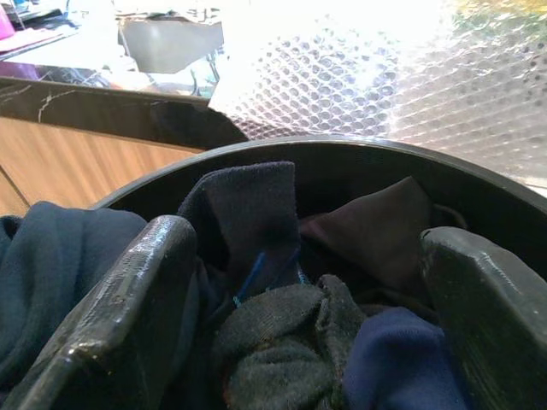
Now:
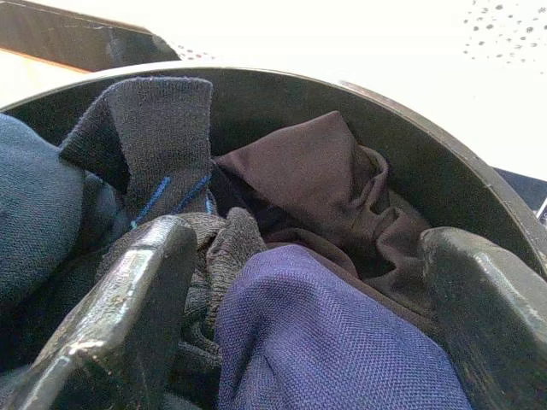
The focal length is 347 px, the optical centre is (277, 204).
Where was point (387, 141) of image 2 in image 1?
[461, 199]
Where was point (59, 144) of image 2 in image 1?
hidden
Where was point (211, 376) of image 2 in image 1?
out of view
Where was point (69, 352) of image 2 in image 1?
on the gripper
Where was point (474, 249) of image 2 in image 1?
on the gripper
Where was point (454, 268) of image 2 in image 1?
on the gripper
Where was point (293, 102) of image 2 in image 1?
[365, 168]
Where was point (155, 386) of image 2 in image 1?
on the gripper
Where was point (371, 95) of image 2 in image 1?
[441, 157]
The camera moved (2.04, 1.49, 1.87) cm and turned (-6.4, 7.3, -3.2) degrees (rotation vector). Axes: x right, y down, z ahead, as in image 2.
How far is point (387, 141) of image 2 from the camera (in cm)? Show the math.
Same point in image 1: (461, 199)
Lens distortion: small
With the camera's turn undone = (461, 199) rotated by (6.4, -7.3, 3.2) degrees = (410, 170)
Shift in y = 170 - 141 = 29 px
Pixels from centre = 170 - 204 = -34 px
Depth = (focal length * move down - pixels from centre * move ahead) / shift = (347 * 1.49 - (-34) * 1.87) / 29 = (517.03 - (-63.58)) / 29 = 580.61 / 29 = 20.0 cm
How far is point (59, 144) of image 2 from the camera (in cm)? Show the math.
Same point in image 1: hidden, so can't triangulate
Estimated depth ≈ 16.3 cm
